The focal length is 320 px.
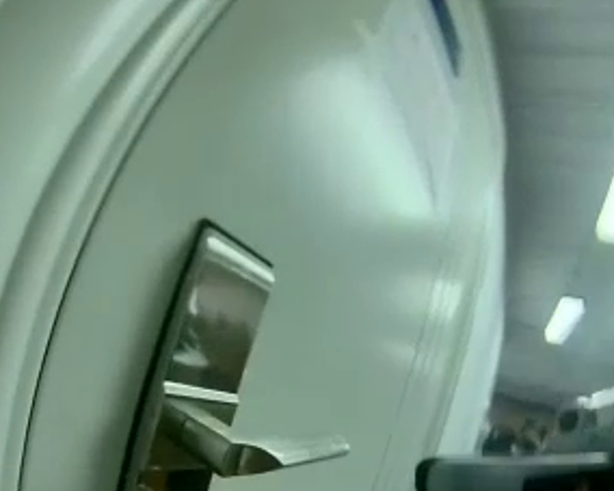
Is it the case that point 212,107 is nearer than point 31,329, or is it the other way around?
point 31,329

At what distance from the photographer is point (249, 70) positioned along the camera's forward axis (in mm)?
227

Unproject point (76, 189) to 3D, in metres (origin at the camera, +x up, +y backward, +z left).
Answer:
(0.032, -0.135, 0.104)

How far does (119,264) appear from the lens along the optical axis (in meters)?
0.156

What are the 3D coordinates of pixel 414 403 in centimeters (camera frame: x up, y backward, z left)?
(-31.4, -60.8, -23.0)

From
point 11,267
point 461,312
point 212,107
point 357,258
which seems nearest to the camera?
point 11,267

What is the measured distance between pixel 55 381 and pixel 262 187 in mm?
181

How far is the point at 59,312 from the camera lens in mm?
129

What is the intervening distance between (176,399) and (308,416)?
17.8cm

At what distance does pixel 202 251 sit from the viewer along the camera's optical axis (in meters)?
0.190

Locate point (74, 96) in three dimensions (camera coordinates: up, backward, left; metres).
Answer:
(0.073, -0.128, 0.099)

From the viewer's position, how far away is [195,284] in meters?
0.184

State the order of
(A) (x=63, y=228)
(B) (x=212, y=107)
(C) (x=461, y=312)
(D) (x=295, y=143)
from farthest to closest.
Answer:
(C) (x=461, y=312) > (D) (x=295, y=143) > (B) (x=212, y=107) > (A) (x=63, y=228)

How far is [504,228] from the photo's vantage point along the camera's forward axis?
167.0 cm

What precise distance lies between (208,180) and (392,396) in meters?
0.459

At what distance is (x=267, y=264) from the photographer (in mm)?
242

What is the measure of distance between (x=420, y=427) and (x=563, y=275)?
95.43 inches

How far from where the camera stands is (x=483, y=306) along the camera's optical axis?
1150 millimetres

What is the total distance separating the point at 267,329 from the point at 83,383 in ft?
0.467

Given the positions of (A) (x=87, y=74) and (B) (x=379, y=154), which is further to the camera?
(B) (x=379, y=154)

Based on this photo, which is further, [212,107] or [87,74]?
[212,107]

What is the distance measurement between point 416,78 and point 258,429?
1.667ft

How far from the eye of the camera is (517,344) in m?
3.168
